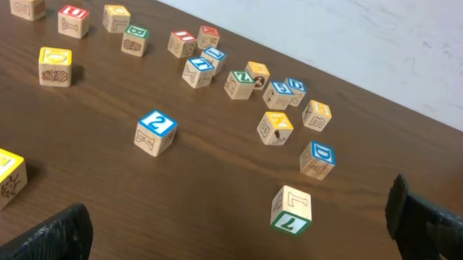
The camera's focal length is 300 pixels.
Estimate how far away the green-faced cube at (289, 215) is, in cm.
28.6
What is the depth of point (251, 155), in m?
0.350
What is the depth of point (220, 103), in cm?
40.6
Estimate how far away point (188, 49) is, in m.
0.456
